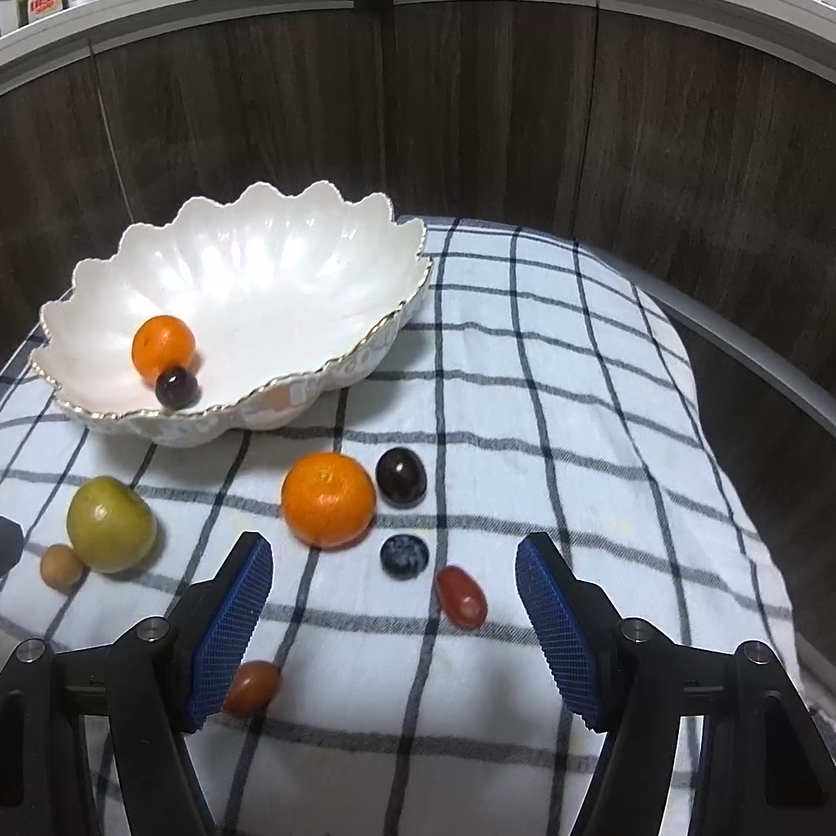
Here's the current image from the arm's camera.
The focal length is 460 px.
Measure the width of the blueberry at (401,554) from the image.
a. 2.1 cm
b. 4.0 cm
a.
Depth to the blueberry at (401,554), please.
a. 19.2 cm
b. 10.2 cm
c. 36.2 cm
a.
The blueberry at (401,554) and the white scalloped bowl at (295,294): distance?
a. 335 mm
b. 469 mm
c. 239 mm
c.
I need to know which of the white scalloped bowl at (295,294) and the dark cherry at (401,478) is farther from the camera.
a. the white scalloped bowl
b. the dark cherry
a.
